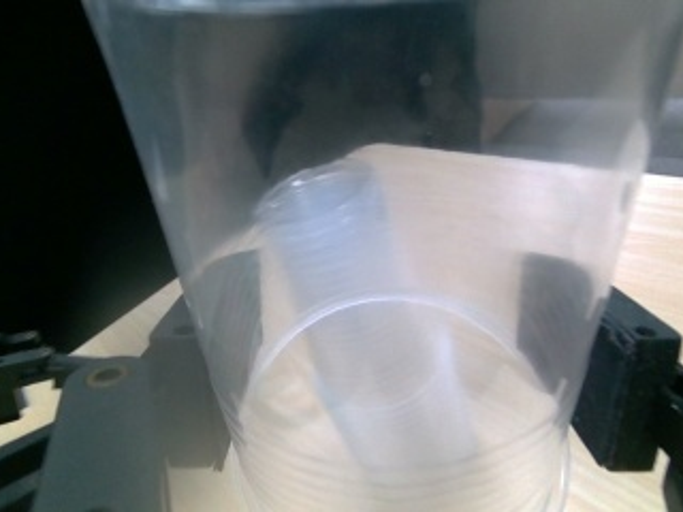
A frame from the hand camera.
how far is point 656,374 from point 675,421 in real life 0.007 m
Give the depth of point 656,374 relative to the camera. 0.070 m
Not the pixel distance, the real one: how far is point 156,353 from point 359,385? 0.032 m
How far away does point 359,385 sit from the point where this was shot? 0.065 m
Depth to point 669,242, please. 0.346 m
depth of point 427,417 0.067 m
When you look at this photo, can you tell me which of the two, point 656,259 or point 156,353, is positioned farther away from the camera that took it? Point 656,259
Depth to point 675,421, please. 0.068 m
